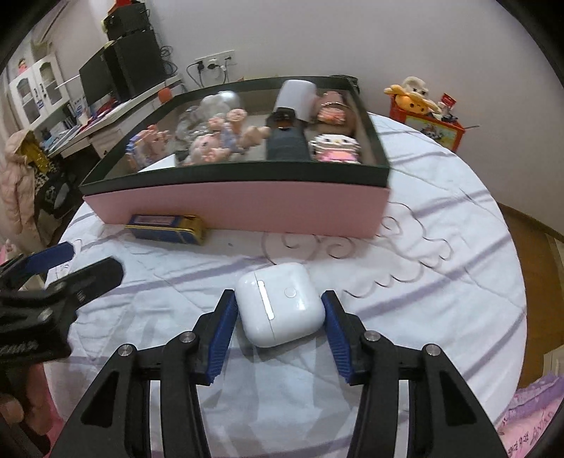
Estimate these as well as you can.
* **the red toy box near (430, 127)-the white earbud case near (282, 307) closer to camera:** The white earbud case.
* **the point at (176, 211) camera range:** 15.5 cm.
* **depth of the point at (286, 103):** 23.1 cm.
* **the point at (354, 127)/the point at (319, 237) closer to camera:** The point at (319, 237).
* **the point at (459, 230)/the point at (378, 89) farther from lens:** The point at (378, 89).
